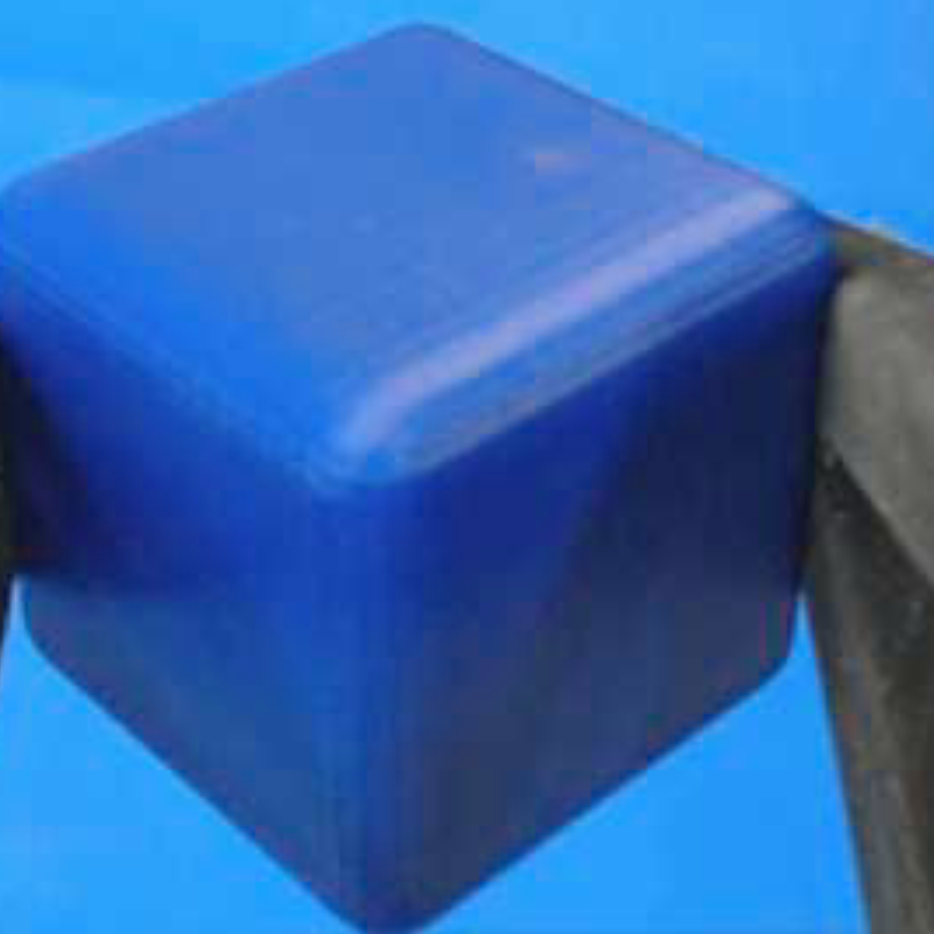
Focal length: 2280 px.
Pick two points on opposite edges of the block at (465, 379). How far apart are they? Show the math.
True size ≈ 5.7 cm
Opposite edges: (58, 667), (755, 174)
Size in pixels = sqrt((755 - 58)^2 + (667 - 174)^2) = 854 px
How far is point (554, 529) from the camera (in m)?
0.127
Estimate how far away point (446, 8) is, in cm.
58.5
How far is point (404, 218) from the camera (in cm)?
13.4
